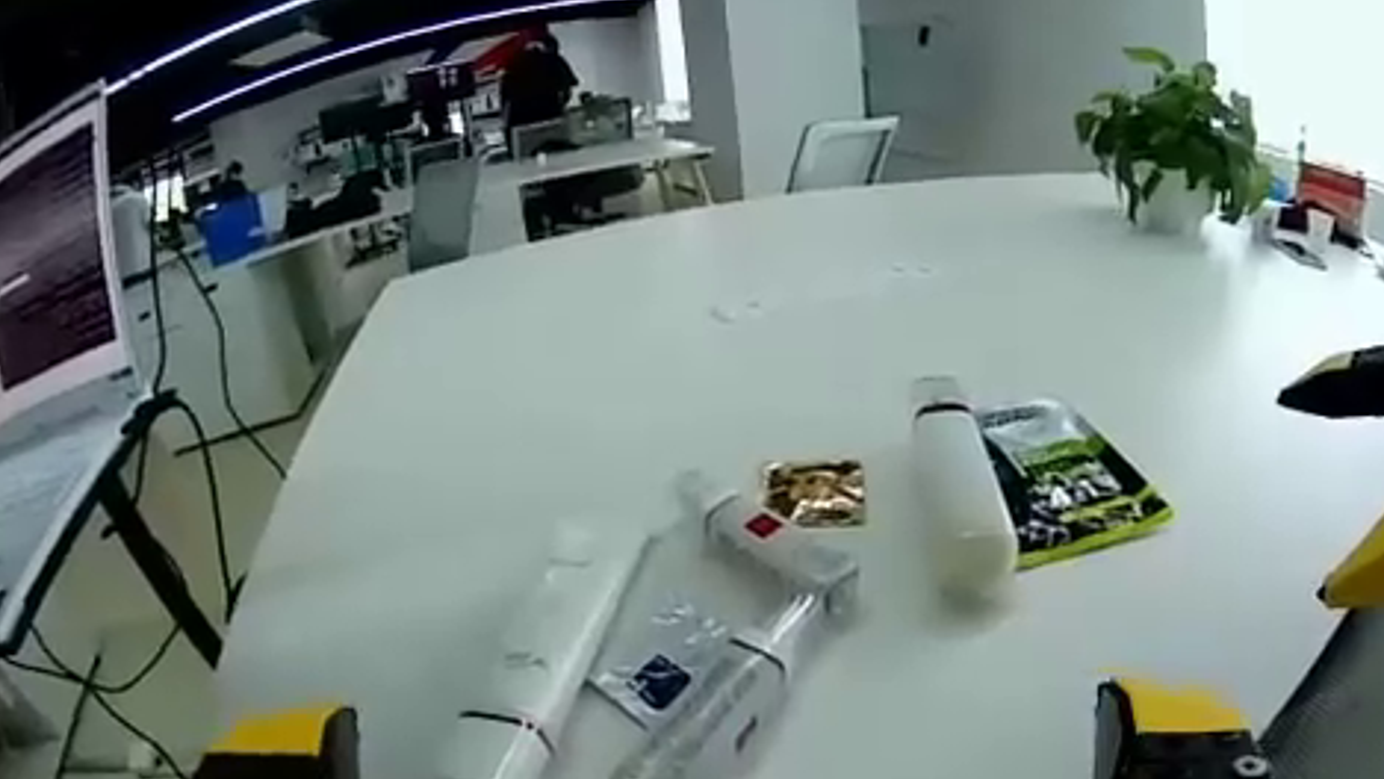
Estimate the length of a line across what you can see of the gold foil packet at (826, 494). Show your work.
Real size ≈ 6.1 cm
Edge pixels: (762, 494), (863, 494)
Size in pixels = 863 - 762 = 101 px
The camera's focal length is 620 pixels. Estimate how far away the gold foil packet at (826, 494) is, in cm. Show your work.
Depth = focal length × real size / size in pixels = 620 × 6.1 / 101 = 37.4 cm
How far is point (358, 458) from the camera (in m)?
0.464
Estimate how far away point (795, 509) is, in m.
0.362
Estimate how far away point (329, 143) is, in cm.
435.6
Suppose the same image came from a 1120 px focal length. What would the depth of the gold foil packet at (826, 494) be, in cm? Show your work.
Depth = focal length × real size / size in pixels = 1120 × 6.1 / 101 = 67.6 cm
